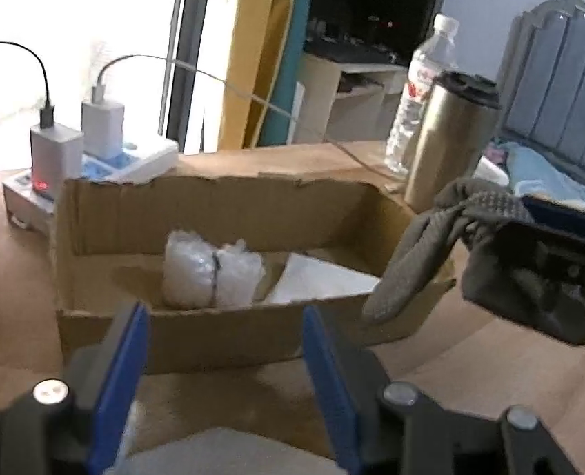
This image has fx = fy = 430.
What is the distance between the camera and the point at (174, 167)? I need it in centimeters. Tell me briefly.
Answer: 45.3 centimeters or so.
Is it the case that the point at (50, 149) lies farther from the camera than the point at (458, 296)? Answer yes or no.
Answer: no
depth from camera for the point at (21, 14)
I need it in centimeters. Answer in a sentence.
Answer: It's 125.0 centimeters away.
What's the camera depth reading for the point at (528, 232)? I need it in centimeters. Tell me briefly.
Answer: Around 15.4 centimeters.
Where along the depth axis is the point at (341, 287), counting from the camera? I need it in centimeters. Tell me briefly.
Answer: About 31.7 centimeters.
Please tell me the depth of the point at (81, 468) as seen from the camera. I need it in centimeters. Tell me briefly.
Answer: Roughly 6.2 centimeters.
